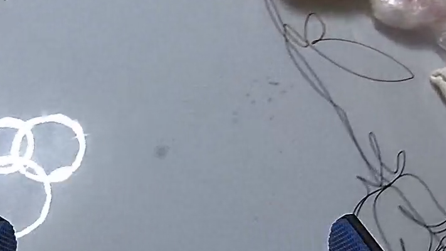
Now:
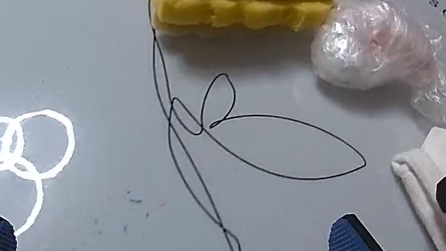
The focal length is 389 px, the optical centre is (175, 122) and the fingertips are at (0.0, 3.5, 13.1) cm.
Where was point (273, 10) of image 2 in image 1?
out of view
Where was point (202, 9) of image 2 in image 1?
out of view
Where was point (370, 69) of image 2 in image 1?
[410, 13]
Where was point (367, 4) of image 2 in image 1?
out of view
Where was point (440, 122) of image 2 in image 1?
out of view
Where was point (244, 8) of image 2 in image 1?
out of view
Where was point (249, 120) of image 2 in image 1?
[336, 41]
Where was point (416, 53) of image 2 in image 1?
[439, 6]
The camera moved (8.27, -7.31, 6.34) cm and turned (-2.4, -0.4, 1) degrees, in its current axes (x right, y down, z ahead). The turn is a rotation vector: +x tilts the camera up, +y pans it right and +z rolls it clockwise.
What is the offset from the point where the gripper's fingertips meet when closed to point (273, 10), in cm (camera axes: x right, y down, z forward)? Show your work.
Same point in image 1: out of view, so can't triangulate
Depth by eye ≈ 19.8 cm
Right of the camera ≈ 5.3 cm
Down from the camera ≈ -6.0 cm
Offset = (right, down, depth) - fingertips = (5.3, -6.0, 19.8) - (0.0, 3.5, 13.1) = (5.3, -9.5, 6.7) cm
Is that point where the fingertips would close? no
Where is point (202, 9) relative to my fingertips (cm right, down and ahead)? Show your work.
Same point in image 1: out of view, so can't triangulate
Depth by eye ≈ 19.1 cm
Right of the camera ≈ 1.4 cm
Down from the camera ≈ -5.8 cm
Offset = (right, down, depth) - fingertips = (1.4, -5.8, 19.1) - (0.0, 3.5, 13.1) = (1.4, -9.3, 6.0) cm
Is that point where the fingertips would close? no
